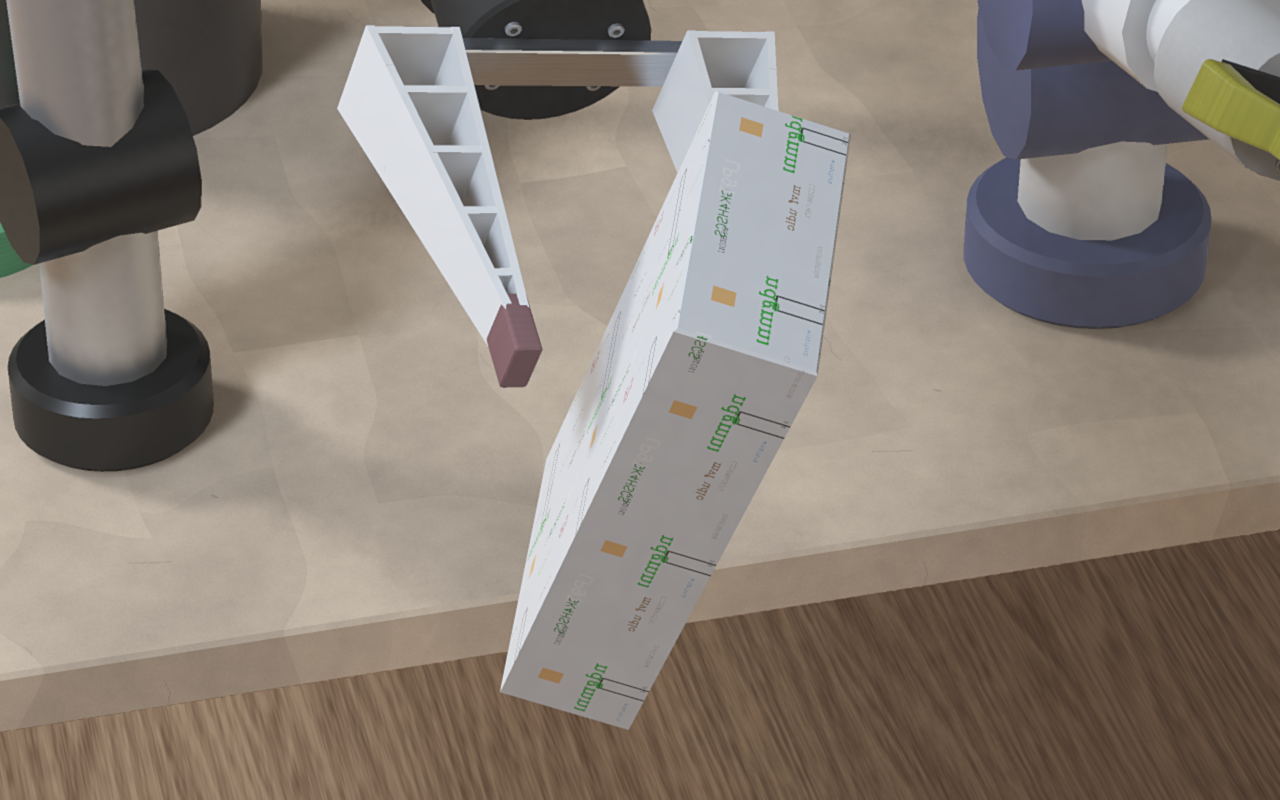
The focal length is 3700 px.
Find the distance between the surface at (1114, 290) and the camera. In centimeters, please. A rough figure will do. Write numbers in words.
one hundred sixty-five centimetres

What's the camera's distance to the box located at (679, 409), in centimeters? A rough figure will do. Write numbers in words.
one hundred centimetres

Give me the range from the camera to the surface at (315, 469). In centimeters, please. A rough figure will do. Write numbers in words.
one hundred fifty-eight centimetres

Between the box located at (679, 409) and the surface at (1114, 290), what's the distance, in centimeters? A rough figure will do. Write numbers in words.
sixty-nine centimetres

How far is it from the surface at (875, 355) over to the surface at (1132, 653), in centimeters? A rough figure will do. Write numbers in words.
eighty-six centimetres

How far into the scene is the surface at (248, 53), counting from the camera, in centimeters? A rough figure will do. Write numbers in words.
one hundred eighty-two centimetres

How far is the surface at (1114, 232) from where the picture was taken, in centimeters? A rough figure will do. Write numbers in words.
one hundred sixty-six centimetres

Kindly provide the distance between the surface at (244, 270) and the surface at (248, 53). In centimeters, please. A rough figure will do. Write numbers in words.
sixteen centimetres

